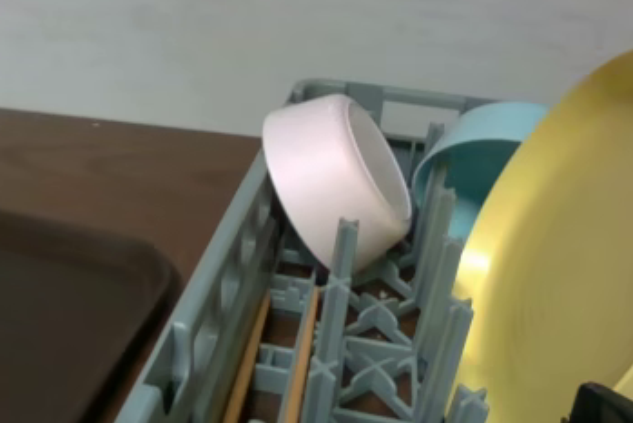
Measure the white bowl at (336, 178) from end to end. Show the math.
Physical span ~ 10.9 cm
Opposite edges: (300, 105), (377, 259)
Span in the image = sqrt((377 - 300)**2 + (259 - 105)**2) = 172 px
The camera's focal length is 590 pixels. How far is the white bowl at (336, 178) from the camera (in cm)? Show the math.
Distance = focal length * physical span / span in the image = 590 * 10.9 / 172 = 37.4 cm
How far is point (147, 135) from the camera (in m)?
0.61
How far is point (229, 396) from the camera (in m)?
0.29
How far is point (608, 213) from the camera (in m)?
0.26
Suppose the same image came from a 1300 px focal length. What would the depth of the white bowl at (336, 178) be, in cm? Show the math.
Distance = focal length * physical span / span in the image = 1300 * 10.9 / 172 = 82.4 cm
